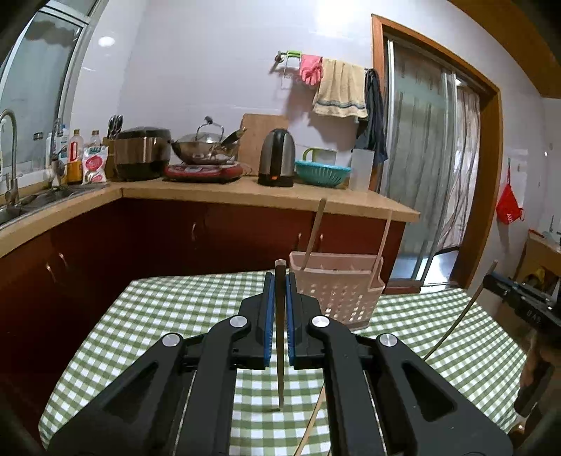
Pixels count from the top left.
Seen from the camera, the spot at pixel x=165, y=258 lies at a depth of 75.3 centimeters.
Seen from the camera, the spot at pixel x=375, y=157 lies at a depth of 109.2 centimeters.
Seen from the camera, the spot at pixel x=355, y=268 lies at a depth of 40.9 centimeters.
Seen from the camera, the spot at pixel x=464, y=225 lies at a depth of 165.0 centimeters.
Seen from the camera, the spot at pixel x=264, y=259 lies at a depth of 75.8 centimeters.
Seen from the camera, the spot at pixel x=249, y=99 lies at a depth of 108.3 centimeters.
